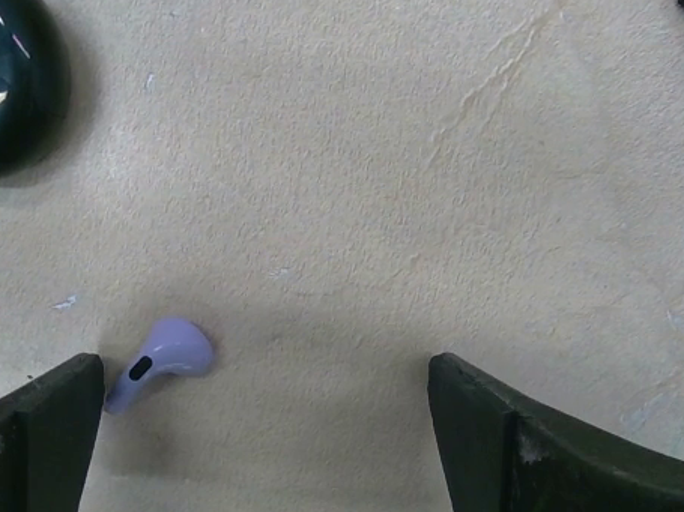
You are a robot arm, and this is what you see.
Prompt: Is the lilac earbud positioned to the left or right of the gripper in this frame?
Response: left

